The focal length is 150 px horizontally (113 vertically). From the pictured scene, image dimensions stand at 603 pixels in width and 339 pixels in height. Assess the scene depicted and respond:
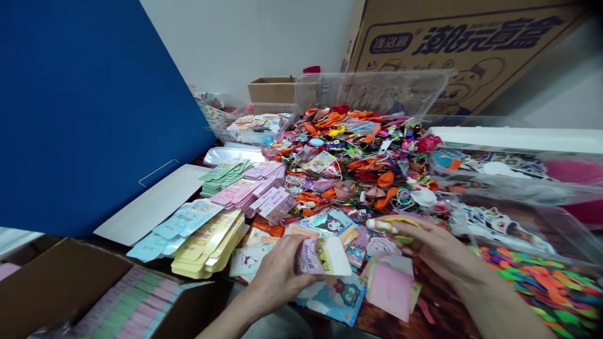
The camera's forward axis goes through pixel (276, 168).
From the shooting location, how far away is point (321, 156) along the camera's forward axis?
474 mm

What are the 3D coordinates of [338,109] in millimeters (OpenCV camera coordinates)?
(236, -298, 562)

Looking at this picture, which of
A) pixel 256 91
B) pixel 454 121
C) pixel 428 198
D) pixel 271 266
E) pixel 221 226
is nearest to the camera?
pixel 271 266

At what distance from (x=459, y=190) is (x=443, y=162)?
10.8 cm

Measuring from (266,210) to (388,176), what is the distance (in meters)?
0.338

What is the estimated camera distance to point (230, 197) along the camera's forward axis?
38.5cm

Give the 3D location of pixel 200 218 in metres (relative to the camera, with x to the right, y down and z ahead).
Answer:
(-0.169, 0.148, 0.329)

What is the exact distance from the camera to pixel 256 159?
0.590 m

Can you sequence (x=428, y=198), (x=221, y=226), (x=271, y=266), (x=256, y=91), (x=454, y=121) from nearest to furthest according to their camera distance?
(x=271, y=266)
(x=221, y=226)
(x=428, y=198)
(x=454, y=121)
(x=256, y=91)

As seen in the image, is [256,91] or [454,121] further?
[256,91]

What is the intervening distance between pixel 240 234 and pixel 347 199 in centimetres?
30.5

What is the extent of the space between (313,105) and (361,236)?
28.08 inches

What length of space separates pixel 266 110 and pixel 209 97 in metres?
0.467

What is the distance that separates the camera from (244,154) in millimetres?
598

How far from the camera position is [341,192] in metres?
0.408

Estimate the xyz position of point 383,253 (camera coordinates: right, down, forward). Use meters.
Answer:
(0.228, 0.242, 0.315)

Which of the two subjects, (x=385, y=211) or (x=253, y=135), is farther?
(x=253, y=135)

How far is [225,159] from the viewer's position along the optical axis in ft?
1.971

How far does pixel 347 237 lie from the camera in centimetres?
34.0

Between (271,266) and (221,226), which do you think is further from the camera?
(221,226)

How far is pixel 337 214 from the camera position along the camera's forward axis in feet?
1.232

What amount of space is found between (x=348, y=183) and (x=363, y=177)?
0.189ft

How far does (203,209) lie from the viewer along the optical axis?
0.355 meters
